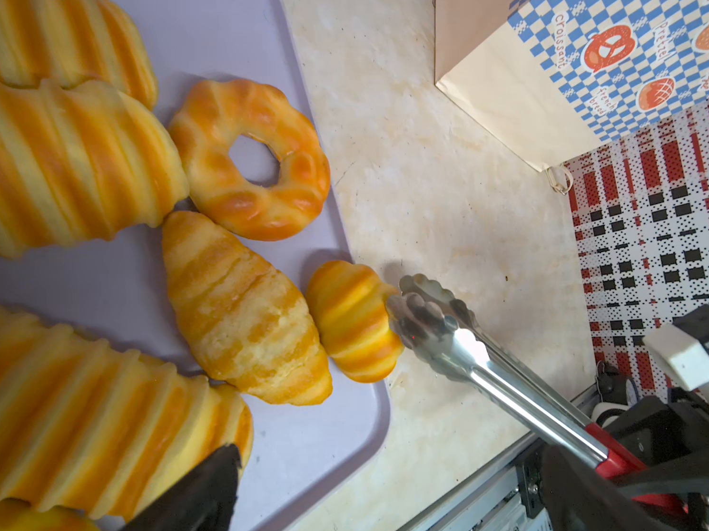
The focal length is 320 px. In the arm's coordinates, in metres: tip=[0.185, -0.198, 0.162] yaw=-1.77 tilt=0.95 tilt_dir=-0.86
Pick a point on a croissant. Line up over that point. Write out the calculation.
Croissant: at (68, 422)
Going straight down, the gripper lands at: (249, 417)
Offset right in the image: about -0.075 m
Offset up in the image: about 0.006 m
Image right, in the arm's axes = (cos(yaw), sin(yaw)) = (cos(-1.77), sin(-1.77)) = (-0.198, -0.980)
Image up, in the arm's axes = (-sin(yaw), cos(yaw)) = (0.980, -0.198)
Move = offset right * image right + offset up * image up = -0.075 * (-0.198, -0.980) + 0.006 * (0.980, -0.198) = (0.021, 0.072) m
Target = tip + move = (0.185, -0.198) + (0.021, 0.072) = (0.206, -0.126) m
Distance to move = sqrt(0.021^2 + 0.072^2) = 0.075 m
Lined up before moving (within 0.02 m)? 0.075 >= 0.02, so no
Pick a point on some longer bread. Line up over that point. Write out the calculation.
Longer bread: at (52, 165)
Going straight down, the gripper lands at: (249, 417)
Offset right in the image: about -0.093 m
Offset up in the image: about 0.101 m
Image right, in the arm's axes = (cos(yaw), sin(yaw)) = (cos(-1.77), sin(-1.77)) = (-0.198, -0.980)
Image up, in the arm's axes = (-sin(yaw), cos(yaw)) = (0.980, -0.198)
Move = offset right * image right + offset up * image up = -0.093 * (-0.198, -0.980) + 0.101 * (0.980, -0.198) = (0.117, 0.071) m
Target = tip + move = (0.185, -0.198) + (0.117, 0.071) = (0.302, -0.127) m
Distance to move = sqrt(0.117^2 + 0.071^2) = 0.137 m
Lined up before moving (within 0.02 m)? 0.137 >= 0.02, so no
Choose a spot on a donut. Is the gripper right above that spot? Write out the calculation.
Donut: at (230, 110)
Going straight down, the gripper lands at: (249, 417)
Offset right in the image: about -0.028 m
Offset up in the image: about 0.174 m
Image right, in the arm's axes = (cos(yaw), sin(yaw)) = (cos(-1.77), sin(-1.77)) = (-0.198, -0.980)
Image up, in the arm's axes = (-sin(yaw), cos(yaw)) = (0.980, -0.198)
Move = offset right * image right + offset up * image up = -0.028 * (-0.198, -0.980) + 0.174 * (0.980, -0.198) = (0.176, -0.007) m
Target = tip + move = (0.185, -0.198) + (0.176, -0.007) = (0.361, -0.205) m
Distance to move = sqrt(0.176^2 + (-0.007)^2) = 0.176 m
Lined up (within 0.02 m)? 0.176 >= 0.02, so no
